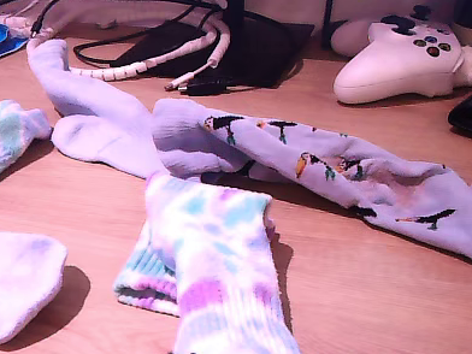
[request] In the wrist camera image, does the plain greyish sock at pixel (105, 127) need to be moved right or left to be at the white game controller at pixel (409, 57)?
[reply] Right.
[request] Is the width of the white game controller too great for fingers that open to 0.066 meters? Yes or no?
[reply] Yes.
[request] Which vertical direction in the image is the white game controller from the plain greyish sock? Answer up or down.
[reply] Up.
